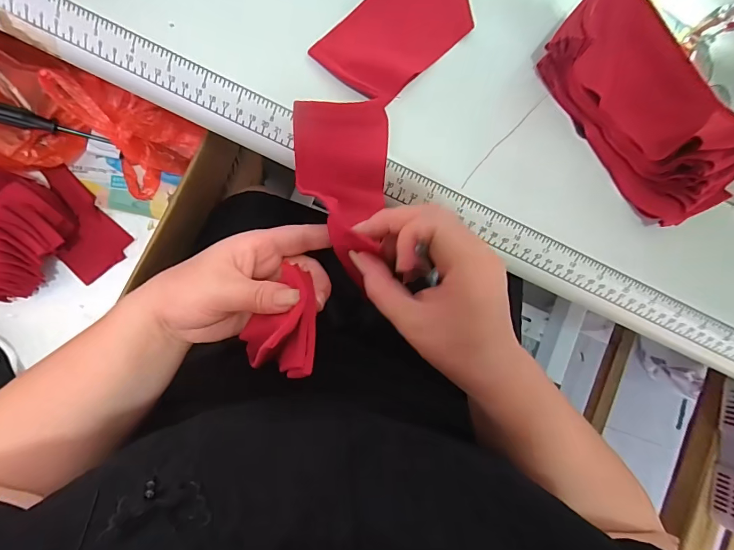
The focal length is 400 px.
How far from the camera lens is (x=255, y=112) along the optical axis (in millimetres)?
282

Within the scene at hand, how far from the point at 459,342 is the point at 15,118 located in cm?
55.8

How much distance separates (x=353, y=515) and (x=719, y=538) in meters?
0.782

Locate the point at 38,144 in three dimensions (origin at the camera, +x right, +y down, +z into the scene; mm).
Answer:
(-404, -160, 463)

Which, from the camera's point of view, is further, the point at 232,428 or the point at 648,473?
the point at 648,473

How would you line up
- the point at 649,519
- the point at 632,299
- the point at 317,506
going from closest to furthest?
the point at 317,506 → the point at 649,519 → the point at 632,299

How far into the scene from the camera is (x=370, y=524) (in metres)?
0.198

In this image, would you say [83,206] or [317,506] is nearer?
[317,506]

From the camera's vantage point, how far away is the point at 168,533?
0.164 metres

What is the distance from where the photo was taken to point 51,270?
1.659 feet

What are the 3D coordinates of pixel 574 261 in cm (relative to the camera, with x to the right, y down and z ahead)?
(16.0, -1.0, 33.1)

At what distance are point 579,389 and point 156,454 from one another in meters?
1.166

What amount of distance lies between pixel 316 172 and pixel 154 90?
129 mm

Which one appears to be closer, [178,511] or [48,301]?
[178,511]

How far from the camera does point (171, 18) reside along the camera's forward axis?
0.264 meters

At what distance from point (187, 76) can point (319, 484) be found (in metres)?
0.272

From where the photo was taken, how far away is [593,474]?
0.907 ft

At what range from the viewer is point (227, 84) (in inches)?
10.77

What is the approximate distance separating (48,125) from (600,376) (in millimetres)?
1068

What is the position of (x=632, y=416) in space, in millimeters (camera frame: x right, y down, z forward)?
(764, 416, 1236)

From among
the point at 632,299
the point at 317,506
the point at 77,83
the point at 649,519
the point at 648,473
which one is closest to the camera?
the point at 317,506

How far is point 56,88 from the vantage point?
1.374 feet

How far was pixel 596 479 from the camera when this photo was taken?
0.276 m
